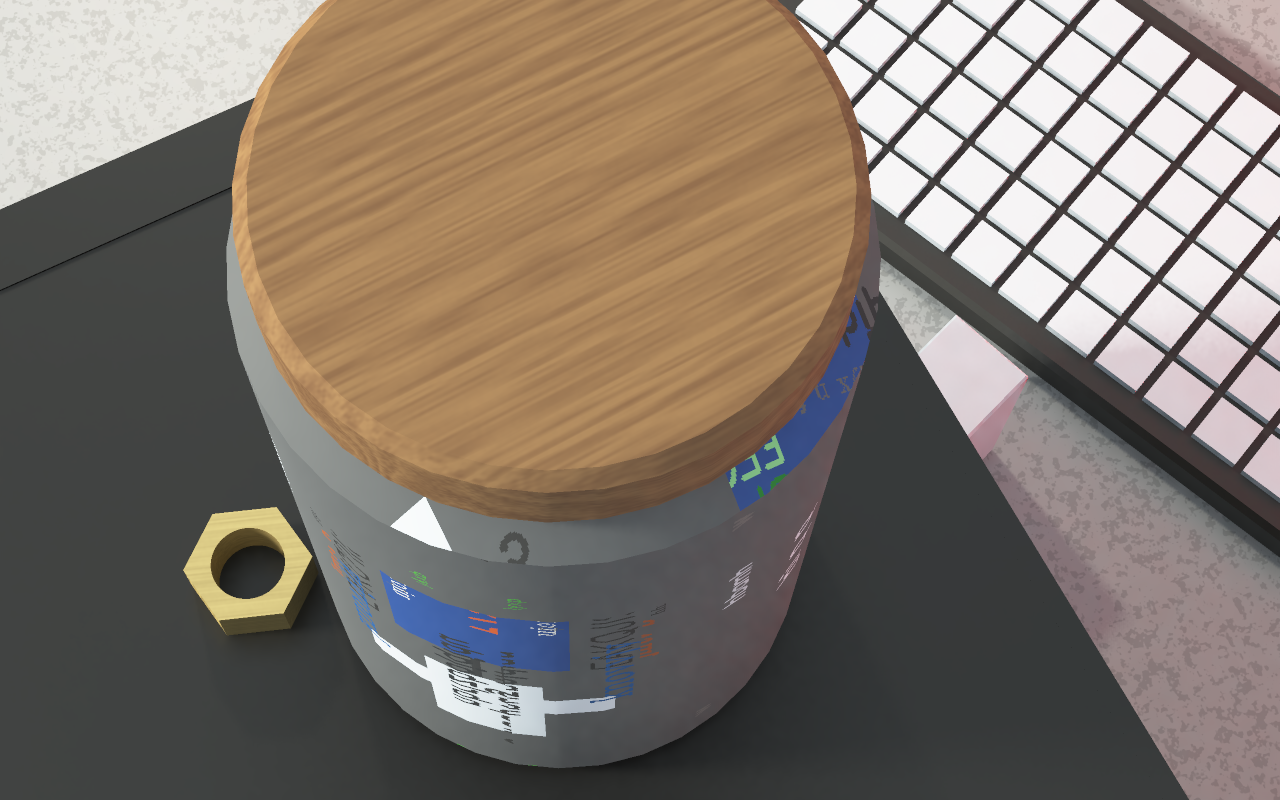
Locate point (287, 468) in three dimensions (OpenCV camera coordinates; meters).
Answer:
(-0.047, 0.009, 0.299)

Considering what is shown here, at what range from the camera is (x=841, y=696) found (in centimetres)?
39.5

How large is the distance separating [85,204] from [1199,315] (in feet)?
1.365

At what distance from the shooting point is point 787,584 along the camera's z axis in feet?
1.151

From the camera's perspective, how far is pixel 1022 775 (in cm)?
39.1

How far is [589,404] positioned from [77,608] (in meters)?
0.171

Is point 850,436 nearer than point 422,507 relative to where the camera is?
No

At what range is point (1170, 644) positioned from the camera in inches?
27.73

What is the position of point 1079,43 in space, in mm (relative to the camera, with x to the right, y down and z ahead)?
(147, -120, 760)

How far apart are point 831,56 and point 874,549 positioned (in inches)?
14.94

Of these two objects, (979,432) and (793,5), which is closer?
(979,432)

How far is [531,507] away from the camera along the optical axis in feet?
0.861

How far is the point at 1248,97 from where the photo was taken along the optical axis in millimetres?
754

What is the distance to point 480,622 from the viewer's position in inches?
11.86

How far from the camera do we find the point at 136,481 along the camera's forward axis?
1.334 feet
